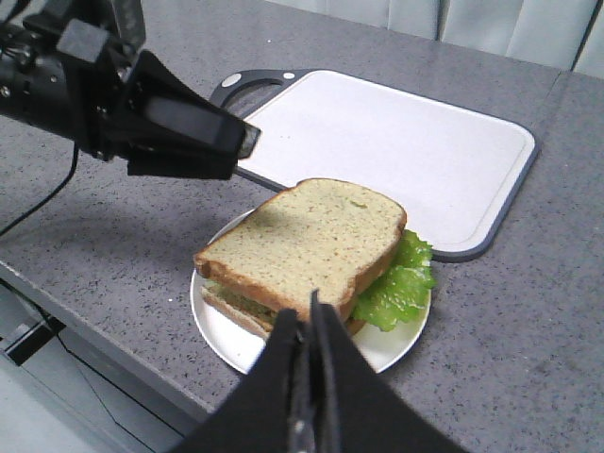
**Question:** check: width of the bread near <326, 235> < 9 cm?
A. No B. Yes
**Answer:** A. No

